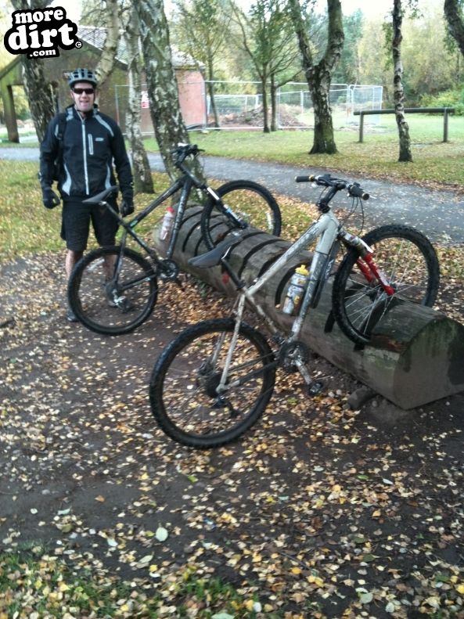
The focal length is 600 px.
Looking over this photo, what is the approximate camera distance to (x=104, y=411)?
179 inches

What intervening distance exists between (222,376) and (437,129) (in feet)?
85.4

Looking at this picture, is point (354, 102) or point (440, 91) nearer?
point (354, 102)

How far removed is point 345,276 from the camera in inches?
158

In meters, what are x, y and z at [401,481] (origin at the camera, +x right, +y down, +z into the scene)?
(0.99, 1.01, 3.52)

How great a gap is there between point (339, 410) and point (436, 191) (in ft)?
27.1

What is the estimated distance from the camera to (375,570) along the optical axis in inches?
115

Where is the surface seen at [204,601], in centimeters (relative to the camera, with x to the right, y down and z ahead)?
(-13, 133, 274)

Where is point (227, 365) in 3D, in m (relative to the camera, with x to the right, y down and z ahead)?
(-0.03, 0.34, 3.72)

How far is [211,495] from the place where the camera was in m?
3.54

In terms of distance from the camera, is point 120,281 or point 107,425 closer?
point 107,425

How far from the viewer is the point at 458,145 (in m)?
19.2

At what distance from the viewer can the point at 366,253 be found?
4008mm

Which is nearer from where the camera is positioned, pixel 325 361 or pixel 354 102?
pixel 325 361

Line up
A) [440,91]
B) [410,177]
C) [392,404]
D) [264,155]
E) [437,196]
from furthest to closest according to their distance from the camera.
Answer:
[440,91] → [264,155] → [410,177] → [437,196] → [392,404]

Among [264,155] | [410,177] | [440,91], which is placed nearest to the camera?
[410,177]

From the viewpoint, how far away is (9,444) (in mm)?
4113

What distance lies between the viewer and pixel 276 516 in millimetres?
3326

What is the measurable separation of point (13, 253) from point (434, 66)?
150 ft

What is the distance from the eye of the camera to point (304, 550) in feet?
10.0

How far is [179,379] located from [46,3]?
1254 centimetres

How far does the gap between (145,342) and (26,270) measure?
318 centimetres

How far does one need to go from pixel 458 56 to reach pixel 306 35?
31.3m
